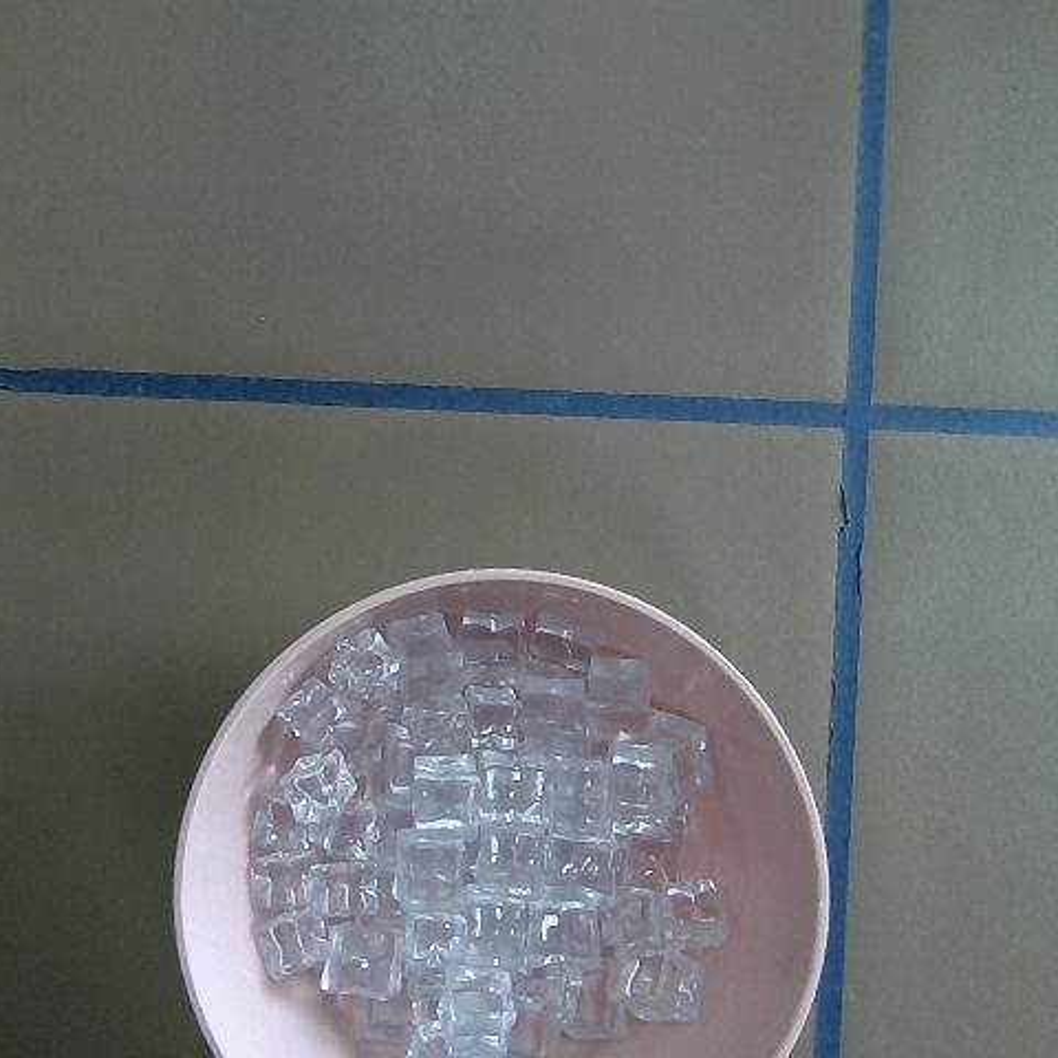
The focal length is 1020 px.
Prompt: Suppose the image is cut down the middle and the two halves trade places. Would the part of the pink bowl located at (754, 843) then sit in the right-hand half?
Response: no

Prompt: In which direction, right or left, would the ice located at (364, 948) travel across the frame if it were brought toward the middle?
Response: right

